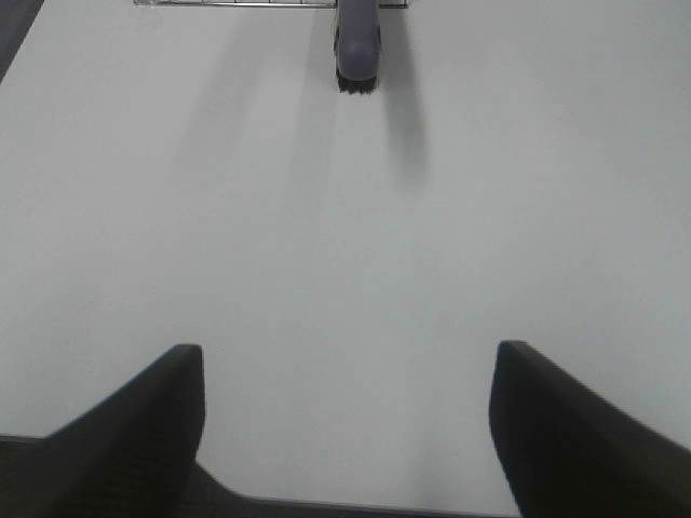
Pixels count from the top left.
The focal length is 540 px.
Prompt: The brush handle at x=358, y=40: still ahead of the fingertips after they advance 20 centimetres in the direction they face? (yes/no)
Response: yes

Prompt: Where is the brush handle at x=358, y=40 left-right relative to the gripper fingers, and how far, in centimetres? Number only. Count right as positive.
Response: 1.8

